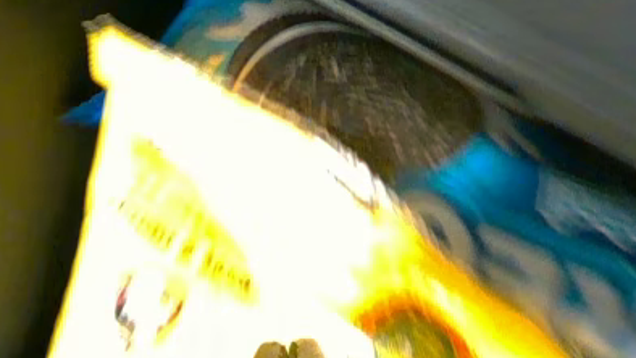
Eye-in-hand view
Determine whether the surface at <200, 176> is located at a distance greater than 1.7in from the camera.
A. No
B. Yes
B.
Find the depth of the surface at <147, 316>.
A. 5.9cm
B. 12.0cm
B.
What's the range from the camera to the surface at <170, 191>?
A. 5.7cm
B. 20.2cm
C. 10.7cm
C.
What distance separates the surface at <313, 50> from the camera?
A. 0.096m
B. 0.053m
A.
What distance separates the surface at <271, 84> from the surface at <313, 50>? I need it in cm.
1.0cm.
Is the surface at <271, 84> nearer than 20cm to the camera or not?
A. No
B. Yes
B.
